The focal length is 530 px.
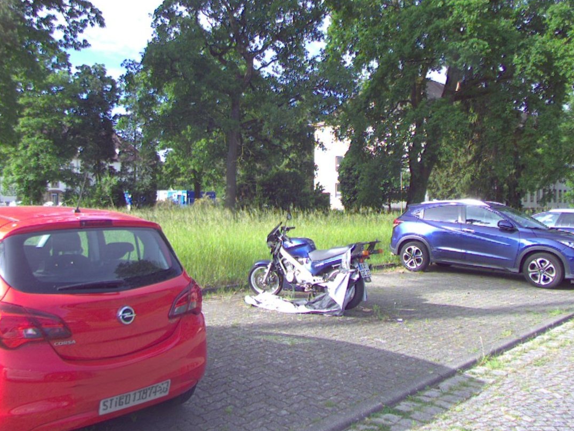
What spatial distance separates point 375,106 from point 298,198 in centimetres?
1019

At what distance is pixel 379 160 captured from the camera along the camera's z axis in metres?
33.4

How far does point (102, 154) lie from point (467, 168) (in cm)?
3382

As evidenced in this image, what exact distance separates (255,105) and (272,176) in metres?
10.4

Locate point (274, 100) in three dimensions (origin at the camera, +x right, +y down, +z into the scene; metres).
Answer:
(-0.60, -5.20, 24.83)

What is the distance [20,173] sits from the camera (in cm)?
4569

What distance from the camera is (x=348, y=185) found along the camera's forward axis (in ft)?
178

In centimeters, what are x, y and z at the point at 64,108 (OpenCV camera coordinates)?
(-2345, -1088, 5321)

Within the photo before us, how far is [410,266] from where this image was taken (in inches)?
486

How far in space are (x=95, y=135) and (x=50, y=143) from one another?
527 centimetres

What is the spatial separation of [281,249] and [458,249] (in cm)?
506

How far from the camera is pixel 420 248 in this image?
12.4 meters

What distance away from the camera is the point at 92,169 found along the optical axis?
156 feet

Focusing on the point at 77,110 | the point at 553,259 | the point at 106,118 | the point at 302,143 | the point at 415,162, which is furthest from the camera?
the point at 77,110

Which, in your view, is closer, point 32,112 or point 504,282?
point 504,282

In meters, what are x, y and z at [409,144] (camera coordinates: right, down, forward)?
(6.76, -3.87, 30.54)

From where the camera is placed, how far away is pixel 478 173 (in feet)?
161

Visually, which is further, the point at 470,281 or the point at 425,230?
the point at 425,230

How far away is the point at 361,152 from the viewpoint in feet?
128

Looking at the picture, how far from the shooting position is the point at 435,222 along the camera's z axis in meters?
12.0

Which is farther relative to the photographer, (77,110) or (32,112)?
(77,110)

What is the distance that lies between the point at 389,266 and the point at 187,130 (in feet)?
50.0

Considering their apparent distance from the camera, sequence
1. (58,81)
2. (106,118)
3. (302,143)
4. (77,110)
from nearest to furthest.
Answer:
(302,143), (58,81), (106,118), (77,110)
